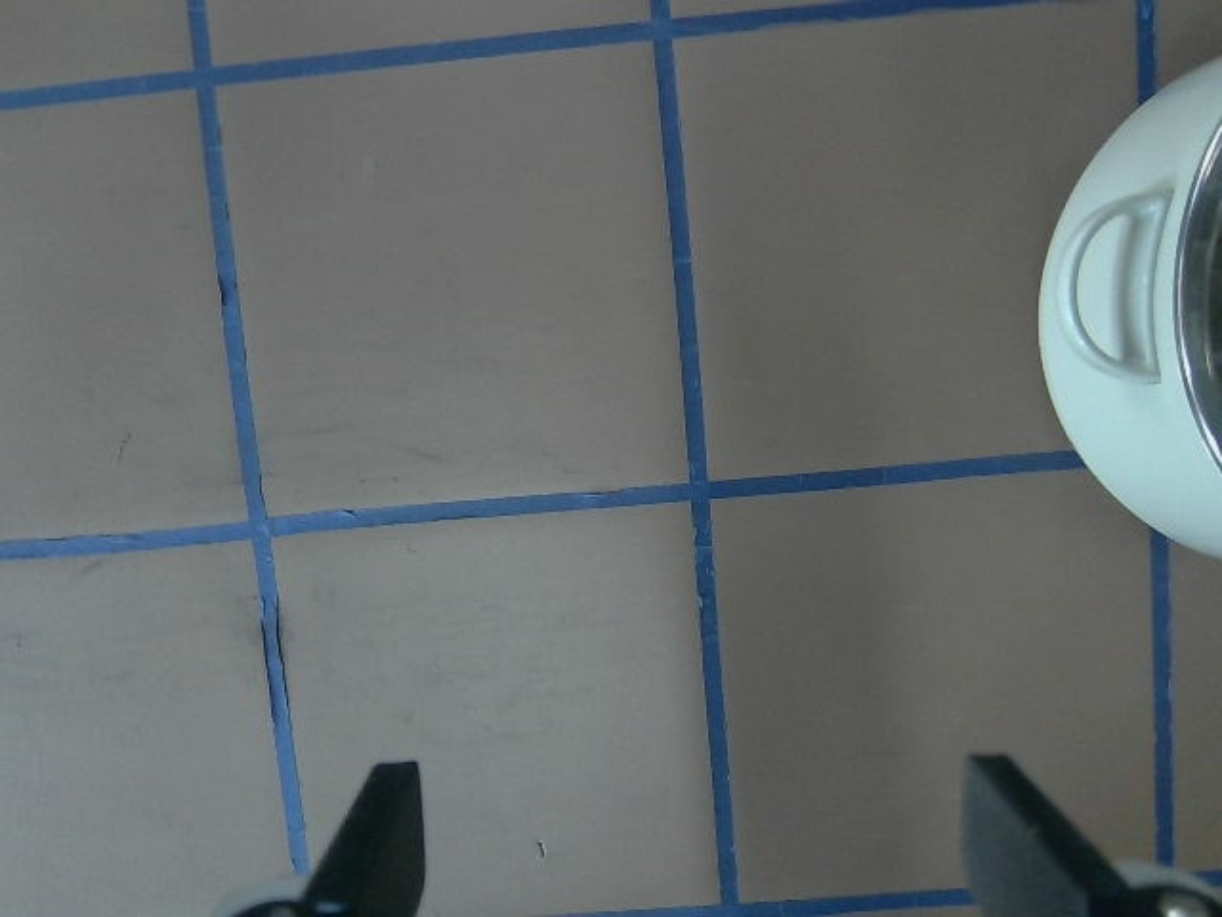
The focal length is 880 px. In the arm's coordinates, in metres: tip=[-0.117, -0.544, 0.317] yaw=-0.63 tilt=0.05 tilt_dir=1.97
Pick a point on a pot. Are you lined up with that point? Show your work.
Pot: pixel (1127, 381)
Where the gripper would land: (665, 521)
Error right in the picture ≈ 0.179 m
Error up in the picture ≈ 0.071 m
Picture right, in the arm's axes = (cos(yaw), sin(yaw)) = (cos(-0.63), sin(-0.63)) = (0.808, -0.589)
Picture up, in the arm's axes = (-sin(yaw), cos(yaw)) = (0.589, 0.808)
Move = error right * picture right + error up * picture up = 0.179 * (0.808, -0.589) + 0.071 * (0.589, 0.808) = (0.186, -0.048) m
New position = tip + move = (-0.117, -0.544) + (0.186, -0.048) = (0.069, -0.592) m
Length of the move = sqrt(0.186^2 + (-0.048)^2) = 0.192 m
Lined up (within 0.02 m)? 0.192 >= 0.02, so no
